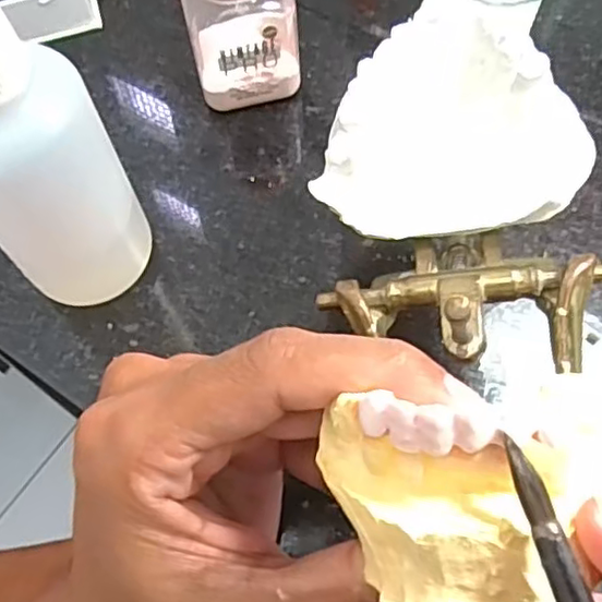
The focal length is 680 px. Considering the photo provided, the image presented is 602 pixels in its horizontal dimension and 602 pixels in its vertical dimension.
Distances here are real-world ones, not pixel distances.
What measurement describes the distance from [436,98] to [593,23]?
0.150m

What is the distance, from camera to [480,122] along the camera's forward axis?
0.192 m

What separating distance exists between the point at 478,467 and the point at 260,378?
1.76 inches

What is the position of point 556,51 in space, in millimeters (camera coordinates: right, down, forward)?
(110, -108, 293)

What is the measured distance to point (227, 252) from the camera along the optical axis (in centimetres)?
25.8

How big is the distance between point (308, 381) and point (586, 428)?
0.172 feet

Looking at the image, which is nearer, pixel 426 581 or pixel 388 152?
pixel 426 581

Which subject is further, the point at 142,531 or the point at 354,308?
the point at 354,308

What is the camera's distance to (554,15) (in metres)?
0.301

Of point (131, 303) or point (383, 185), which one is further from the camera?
point (131, 303)

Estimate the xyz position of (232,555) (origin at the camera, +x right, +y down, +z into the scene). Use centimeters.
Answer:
(-1.6, 5.9, 16.0)

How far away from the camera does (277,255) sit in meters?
0.257

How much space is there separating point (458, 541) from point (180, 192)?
0.193m

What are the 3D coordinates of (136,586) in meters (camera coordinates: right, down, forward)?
(-0.037, 0.065, 0.157)

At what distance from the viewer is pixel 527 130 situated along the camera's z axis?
18.9 centimetres

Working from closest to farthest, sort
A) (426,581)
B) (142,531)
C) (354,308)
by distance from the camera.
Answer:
(426,581), (142,531), (354,308)

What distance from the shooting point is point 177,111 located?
0.288 meters

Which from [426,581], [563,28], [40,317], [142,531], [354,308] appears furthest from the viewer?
[563,28]

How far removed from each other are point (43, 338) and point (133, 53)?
0.139m

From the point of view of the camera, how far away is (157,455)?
5.70 inches

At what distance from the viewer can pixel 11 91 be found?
16.7cm

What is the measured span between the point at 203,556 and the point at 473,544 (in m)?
0.070

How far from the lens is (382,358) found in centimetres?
13.5
